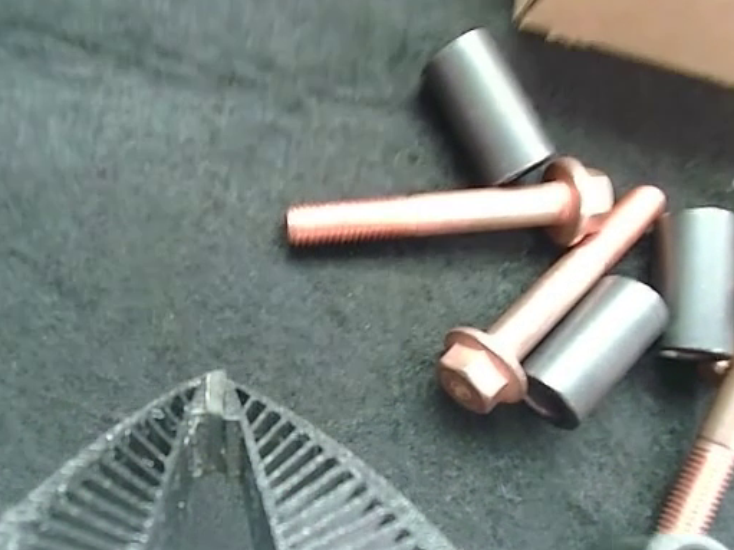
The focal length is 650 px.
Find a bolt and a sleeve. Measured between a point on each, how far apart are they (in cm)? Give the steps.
Bolt: at (437, 214), depth ≈ 15.1 cm
Sleeve: at (484, 102), depth ≈ 15.3 cm
Gap in the image plane ≈ 2.9 cm
Depth gap = 15.3 − 15.1 = 0.2 cm
Distance = √(gap in the image plane² + depth gap²) = √(2.9² + 0.2²) = 2.9 cm
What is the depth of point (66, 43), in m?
0.153
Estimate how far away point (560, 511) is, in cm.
15.1
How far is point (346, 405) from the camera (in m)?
0.148
